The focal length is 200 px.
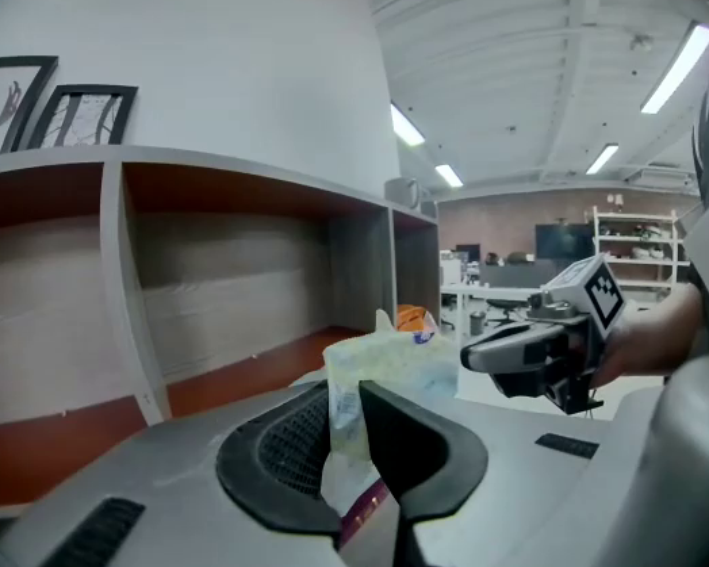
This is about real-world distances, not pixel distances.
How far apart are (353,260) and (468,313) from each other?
9.755 ft

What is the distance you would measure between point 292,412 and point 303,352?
0.228 m

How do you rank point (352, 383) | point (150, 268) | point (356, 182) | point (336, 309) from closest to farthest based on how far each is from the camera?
point (352, 383) < point (150, 268) < point (336, 309) < point (356, 182)

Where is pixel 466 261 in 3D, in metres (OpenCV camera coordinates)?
(1.453, -0.281, 2.494)

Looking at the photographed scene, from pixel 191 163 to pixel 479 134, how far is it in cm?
362.4

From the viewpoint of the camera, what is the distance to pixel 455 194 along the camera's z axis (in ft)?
14.226

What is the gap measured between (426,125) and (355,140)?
2.711 m

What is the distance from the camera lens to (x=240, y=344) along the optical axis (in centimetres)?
25.6

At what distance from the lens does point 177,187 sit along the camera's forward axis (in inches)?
4.94

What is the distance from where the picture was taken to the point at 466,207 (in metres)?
4.301

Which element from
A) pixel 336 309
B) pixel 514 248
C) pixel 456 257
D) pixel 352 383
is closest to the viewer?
pixel 352 383

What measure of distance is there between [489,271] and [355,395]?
8.375 feet

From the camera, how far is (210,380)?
0.200 m

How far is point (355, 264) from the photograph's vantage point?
0.350m

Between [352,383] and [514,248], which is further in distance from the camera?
[514,248]

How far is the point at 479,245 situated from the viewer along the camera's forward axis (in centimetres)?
426.3

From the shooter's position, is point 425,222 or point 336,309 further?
point 425,222

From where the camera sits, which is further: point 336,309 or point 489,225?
point 489,225

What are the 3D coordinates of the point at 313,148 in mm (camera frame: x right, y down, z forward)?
(-75, -256, 339)

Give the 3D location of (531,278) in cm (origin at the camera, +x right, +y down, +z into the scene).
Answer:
(197.1, -6.0, 190.6)

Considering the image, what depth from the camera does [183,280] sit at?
19.8 cm

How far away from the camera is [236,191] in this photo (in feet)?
0.544

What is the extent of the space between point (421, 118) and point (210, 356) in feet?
10.070
